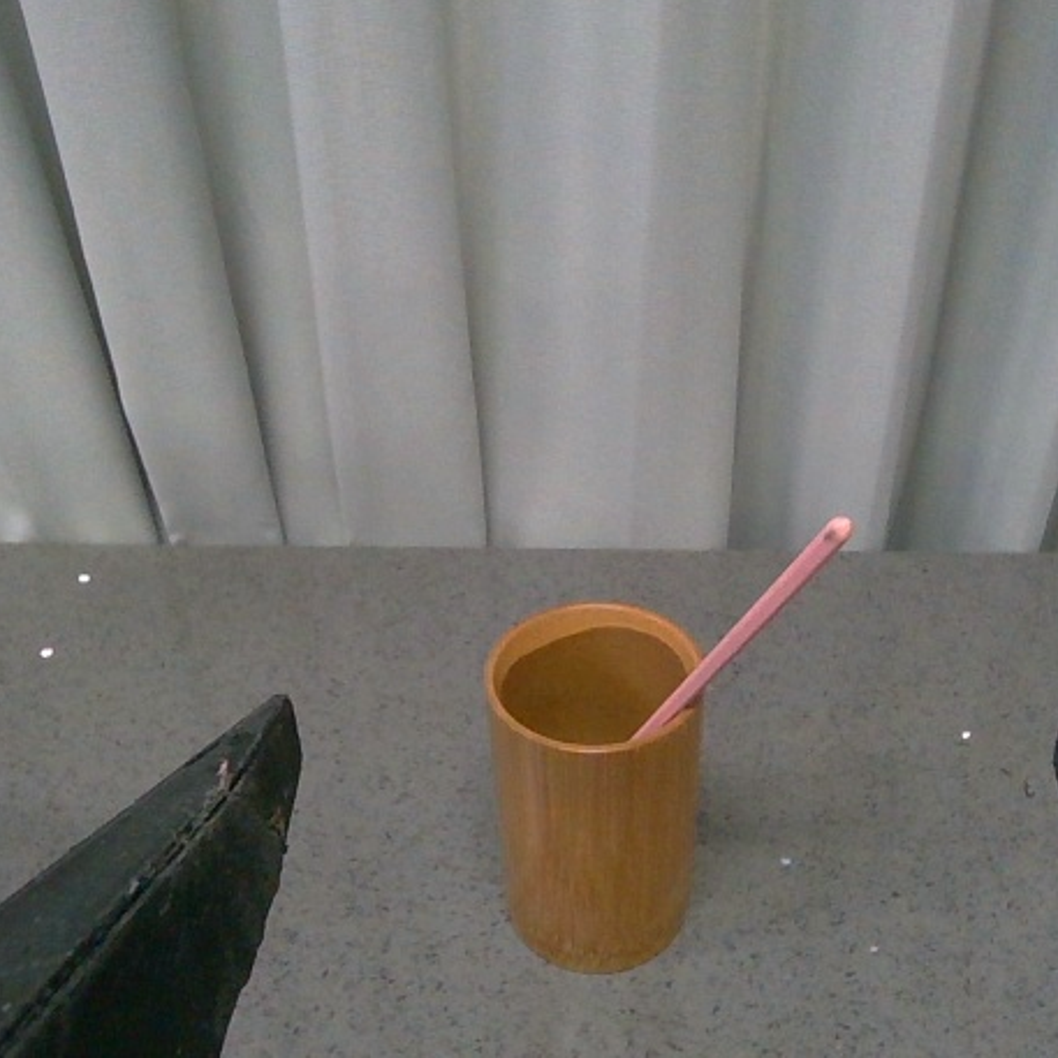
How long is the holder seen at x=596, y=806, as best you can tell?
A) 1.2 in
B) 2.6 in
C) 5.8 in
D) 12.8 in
C

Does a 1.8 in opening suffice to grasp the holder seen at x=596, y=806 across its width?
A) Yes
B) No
B

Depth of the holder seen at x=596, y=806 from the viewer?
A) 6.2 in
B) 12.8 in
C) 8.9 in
B

